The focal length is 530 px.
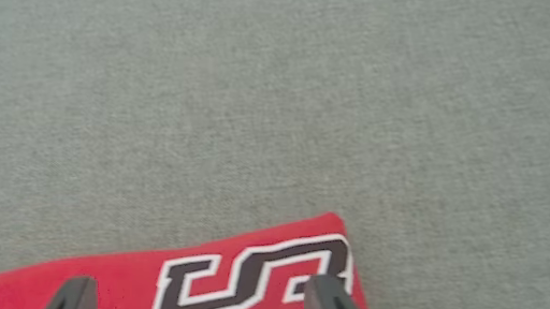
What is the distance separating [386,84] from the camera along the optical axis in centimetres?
22.8

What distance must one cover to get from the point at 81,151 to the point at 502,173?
16.7 centimetres

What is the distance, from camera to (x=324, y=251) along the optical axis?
169mm

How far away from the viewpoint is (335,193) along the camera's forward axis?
0.200 meters

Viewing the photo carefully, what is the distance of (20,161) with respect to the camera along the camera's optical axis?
223mm

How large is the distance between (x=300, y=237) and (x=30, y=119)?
144mm

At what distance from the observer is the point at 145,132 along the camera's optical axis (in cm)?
22.5

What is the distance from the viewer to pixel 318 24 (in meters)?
0.252

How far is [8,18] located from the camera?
0.286 meters

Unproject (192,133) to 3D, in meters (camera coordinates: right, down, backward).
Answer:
(-0.035, -0.009, -0.222)

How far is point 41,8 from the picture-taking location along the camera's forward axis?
288mm

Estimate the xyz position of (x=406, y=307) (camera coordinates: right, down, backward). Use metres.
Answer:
(0.044, 0.052, -0.177)

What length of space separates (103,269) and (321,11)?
0.517 ft

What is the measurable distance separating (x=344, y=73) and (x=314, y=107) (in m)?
0.022

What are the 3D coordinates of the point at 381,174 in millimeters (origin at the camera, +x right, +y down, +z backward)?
(39, 8, -203)

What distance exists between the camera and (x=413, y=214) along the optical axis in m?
0.194
